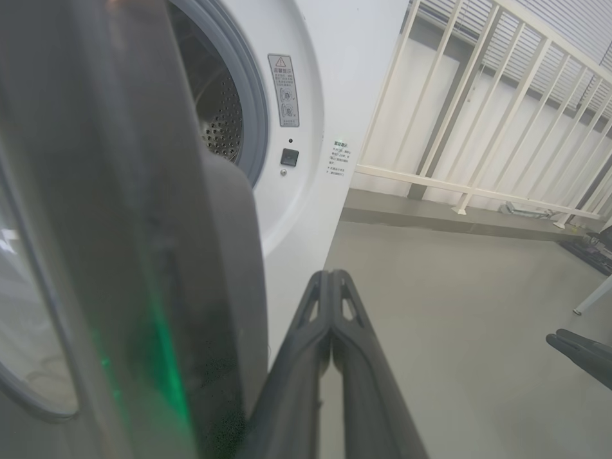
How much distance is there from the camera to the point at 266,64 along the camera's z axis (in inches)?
13.56

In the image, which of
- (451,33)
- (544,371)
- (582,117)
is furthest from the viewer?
(582,117)

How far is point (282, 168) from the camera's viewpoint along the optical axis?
417mm

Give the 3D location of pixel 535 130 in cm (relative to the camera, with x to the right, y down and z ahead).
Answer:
(102.8, -44.6, 132.5)

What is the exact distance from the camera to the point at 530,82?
1.175m

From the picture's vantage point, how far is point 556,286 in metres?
1.256

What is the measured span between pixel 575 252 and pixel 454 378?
137.5 cm

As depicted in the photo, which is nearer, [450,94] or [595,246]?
[450,94]

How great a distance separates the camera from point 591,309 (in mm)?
1154

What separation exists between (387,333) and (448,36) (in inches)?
38.62

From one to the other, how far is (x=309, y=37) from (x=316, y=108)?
7.9cm

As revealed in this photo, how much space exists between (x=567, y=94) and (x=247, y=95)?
1.548 m

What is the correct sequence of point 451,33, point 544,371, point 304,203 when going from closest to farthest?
point 304,203 → point 544,371 → point 451,33

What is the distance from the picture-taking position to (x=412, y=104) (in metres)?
1.222

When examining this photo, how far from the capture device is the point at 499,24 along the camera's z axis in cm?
104.2

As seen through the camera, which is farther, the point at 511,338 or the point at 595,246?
the point at 595,246

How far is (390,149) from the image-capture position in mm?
1337

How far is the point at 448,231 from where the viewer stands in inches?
58.18

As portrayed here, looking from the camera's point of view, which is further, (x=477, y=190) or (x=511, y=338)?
(x=477, y=190)

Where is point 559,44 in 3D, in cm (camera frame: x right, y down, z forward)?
(92.4, -67.8, 104.3)

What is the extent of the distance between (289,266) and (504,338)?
0.792 m

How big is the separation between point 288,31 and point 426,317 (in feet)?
2.734

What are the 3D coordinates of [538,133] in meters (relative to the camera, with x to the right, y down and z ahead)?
(1.058, -0.437, 1.339)
